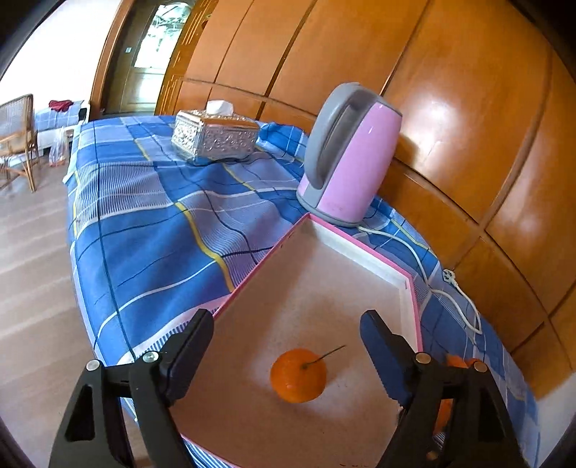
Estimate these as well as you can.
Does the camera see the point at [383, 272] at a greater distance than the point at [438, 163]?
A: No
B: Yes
A
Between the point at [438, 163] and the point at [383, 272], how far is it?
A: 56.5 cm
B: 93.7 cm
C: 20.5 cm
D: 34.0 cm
D
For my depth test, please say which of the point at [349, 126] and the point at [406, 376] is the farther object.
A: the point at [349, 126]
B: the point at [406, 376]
A
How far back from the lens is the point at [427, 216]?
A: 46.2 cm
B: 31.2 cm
A
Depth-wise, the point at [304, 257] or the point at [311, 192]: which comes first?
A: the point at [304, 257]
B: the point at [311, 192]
A
